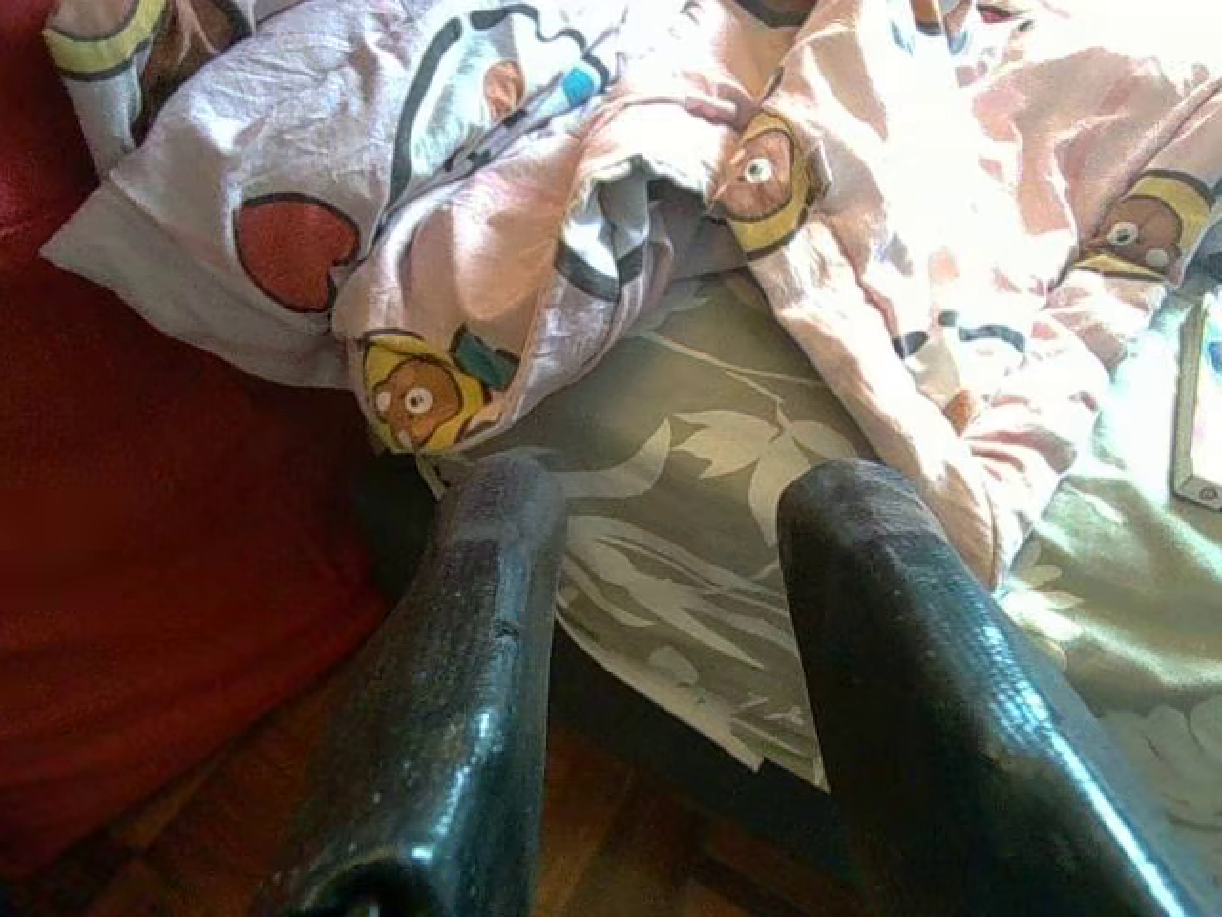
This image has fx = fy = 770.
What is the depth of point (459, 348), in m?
0.367
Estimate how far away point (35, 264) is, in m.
0.374
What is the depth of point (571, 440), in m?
0.395
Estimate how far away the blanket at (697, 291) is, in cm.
38.9
